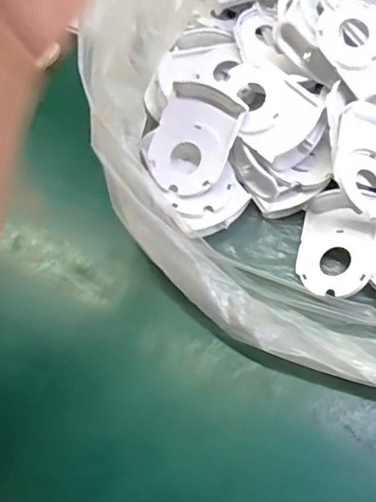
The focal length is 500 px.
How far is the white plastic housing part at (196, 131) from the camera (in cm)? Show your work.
Opposite edges: (212, 87), (167, 191)
Actual size ≈ 8.4 cm
Size in the image = √((212 − 167)² + (191 − 87)²) = 113 px
Distance from the camera = focal length × actual size ÷ size in the image = 500 × 8.4 ÷ 113 = 37.2 cm
